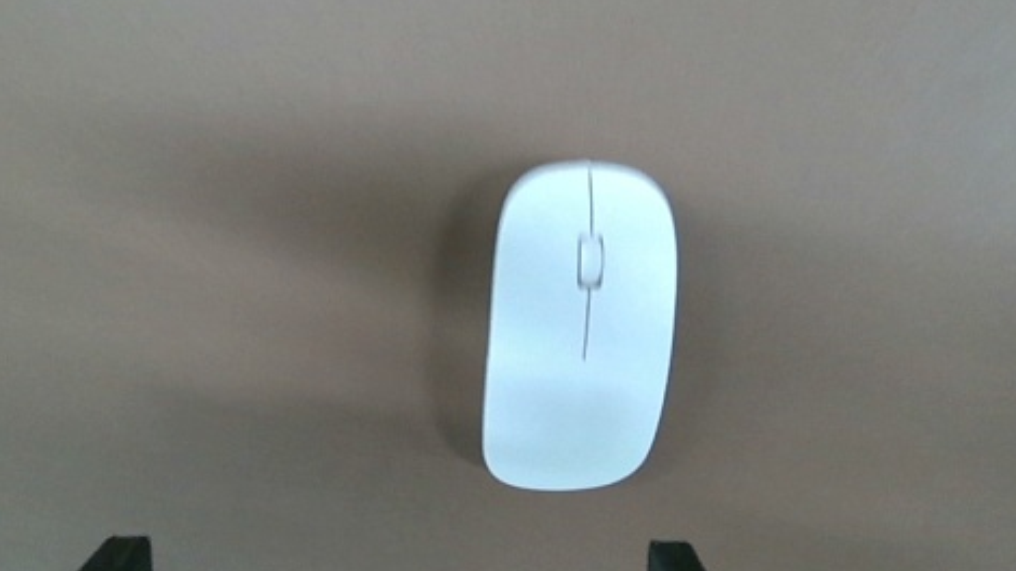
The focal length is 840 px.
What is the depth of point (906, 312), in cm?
29.0
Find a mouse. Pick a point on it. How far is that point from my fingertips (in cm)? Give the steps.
Where the fingertips would meet: pixel (401, 560), depth ≈ 16.4 cm
Mouse: pixel (580, 325), depth ≈ 26.1 cm
Ahead = object depth - fingertip depth = 26.1 - 16.4 = 9.7 cm
Right of the fingertips ≈ 4.9 cm
Down from the fingertips ≈ -3.7 cm
Distance = √(ahead² + right² + down²) = √(9.7² + 4.9² + (-3.7)²) = 11.5 cm
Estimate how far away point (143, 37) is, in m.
0.244
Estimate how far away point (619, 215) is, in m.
0.260
